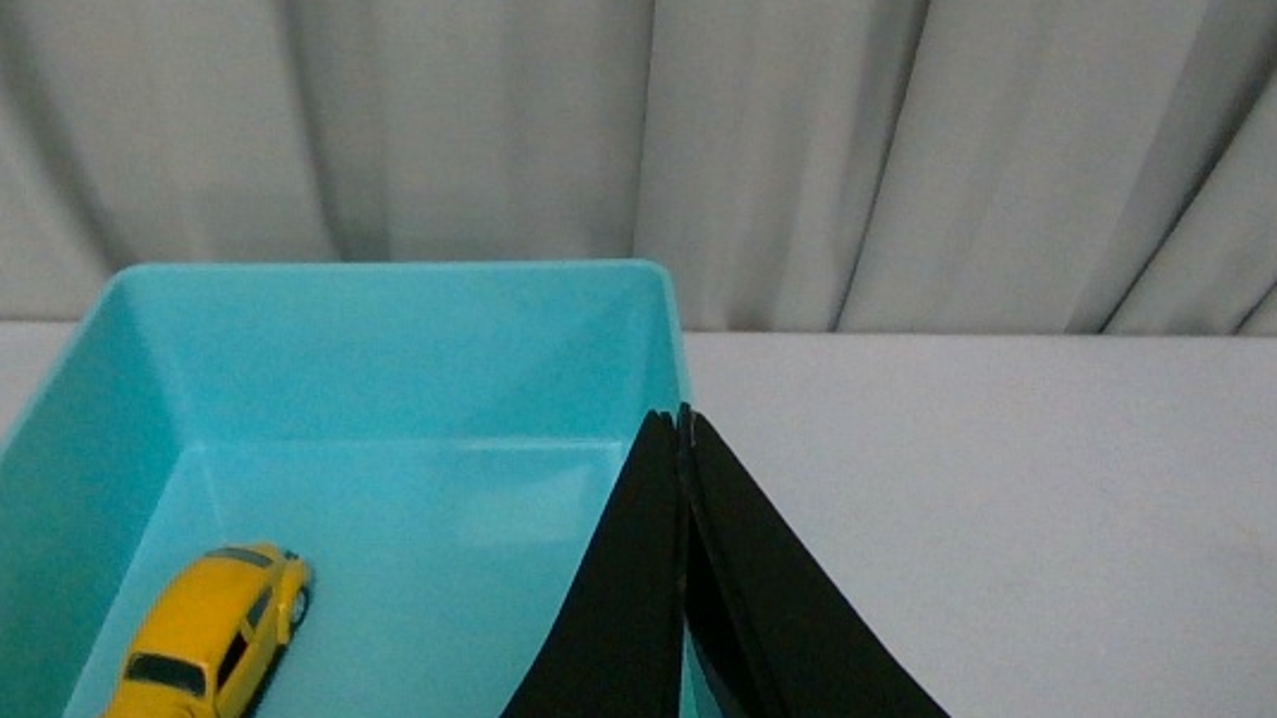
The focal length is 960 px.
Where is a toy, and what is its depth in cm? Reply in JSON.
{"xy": [202, 652], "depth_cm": 32.3}
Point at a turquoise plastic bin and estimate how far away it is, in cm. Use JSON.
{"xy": [419, 429], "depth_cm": 45.8}
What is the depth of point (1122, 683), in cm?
37.3
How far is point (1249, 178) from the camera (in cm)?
47.3
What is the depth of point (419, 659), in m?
0.36
